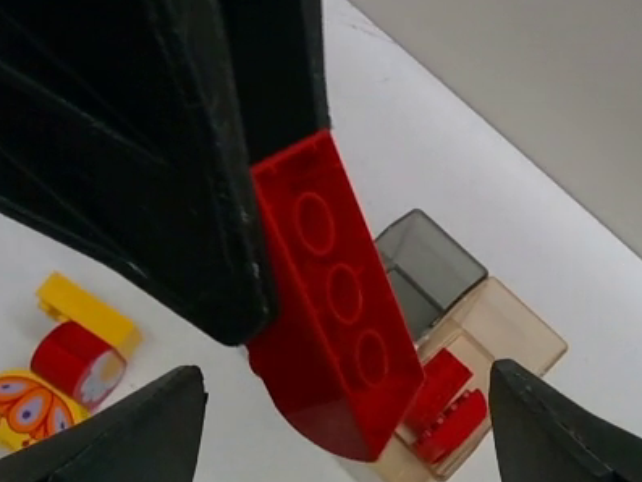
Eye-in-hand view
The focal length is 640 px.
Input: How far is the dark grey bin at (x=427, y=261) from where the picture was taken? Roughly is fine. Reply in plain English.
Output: Looking through the camera, the dark grey bin at (x=427, y=261) is about 52 cm away.
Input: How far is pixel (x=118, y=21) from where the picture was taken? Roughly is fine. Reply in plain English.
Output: Looking through the camera, pixel (x=118, y=21) is about 10 cm away.
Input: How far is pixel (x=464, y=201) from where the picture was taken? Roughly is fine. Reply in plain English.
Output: Looking through the camera, pixel (x=464, y=201) is about 63 cm away.
